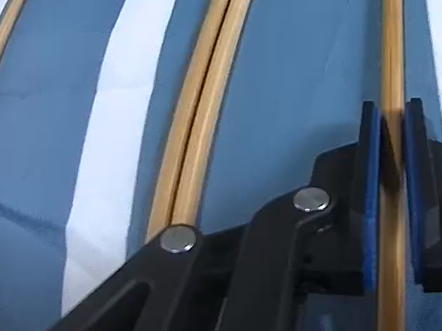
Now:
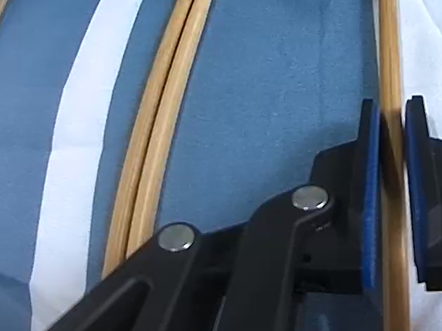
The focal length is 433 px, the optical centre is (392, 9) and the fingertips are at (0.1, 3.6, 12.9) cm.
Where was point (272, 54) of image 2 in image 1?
out of view
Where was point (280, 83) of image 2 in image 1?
[337, 23]
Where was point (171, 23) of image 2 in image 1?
out of view
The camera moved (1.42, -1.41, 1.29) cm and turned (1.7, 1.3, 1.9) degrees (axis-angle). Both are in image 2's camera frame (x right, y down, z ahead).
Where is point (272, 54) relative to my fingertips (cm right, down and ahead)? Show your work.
Match in image 1: out of view, so can't triangulate
Depth by eye: about 14.8 cm
Right of the camera = (x - centre x) * depth / focal length = (272 - 392) * 14.8 / 433 = -4.1 cm
Down from the camera = (y - centre y) * depth / focal length = (54 - 9) * 14.8 / 433 = 1.5 cm
Offset = (right, down, depth) - fingertips = (-4.1, 1.5, 14.8) - (0.1, 3.6, 12.9) = (-4.2, -2.1, 1.9) cm
Would the fingertips close on that exact spot? no
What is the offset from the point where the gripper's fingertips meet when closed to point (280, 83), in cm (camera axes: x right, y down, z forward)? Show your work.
Match in image 1: (337, 23)
Lens distortion: small
With the camera's turn undone = (337, 23) rotated by (-1.7, -1.3, -1.9) degrees = (328, 38)
Disparity in x = 328 - 280 = 48 px
Pixels from centre = 328 - 392 = -64 px
Depth = (focal length * move right - pixels from centre * move ahead) / disparity = (433 * 1.42 - (-64) * 1.29) / 48 = (614.86 - (-82.56)) / 48 = 697.42 / 48 = 14.5 cm
Right of the camera: about -3.9 cm
Down from the camera: about 2.6 cm
Offset = (right, down, depth) - fingertips = (-3.9, 2.6, 14.5) - (0.1, 3.6, 12.9) = (-4.0, -1.0, 1.6) cm
Would the fingertips close on that exact spot? no
